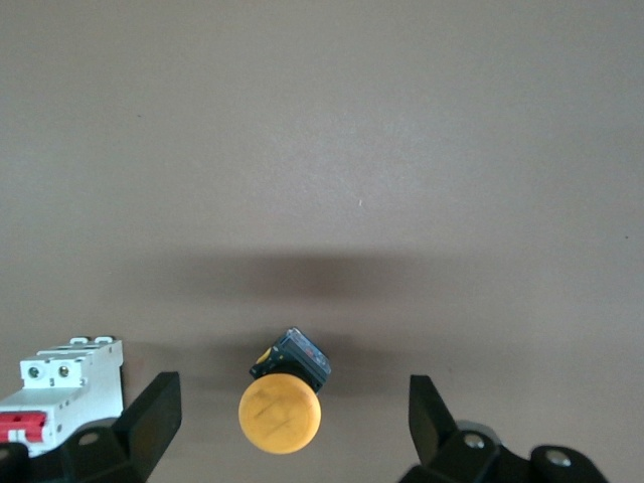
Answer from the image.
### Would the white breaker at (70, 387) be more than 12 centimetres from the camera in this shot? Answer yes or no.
yes

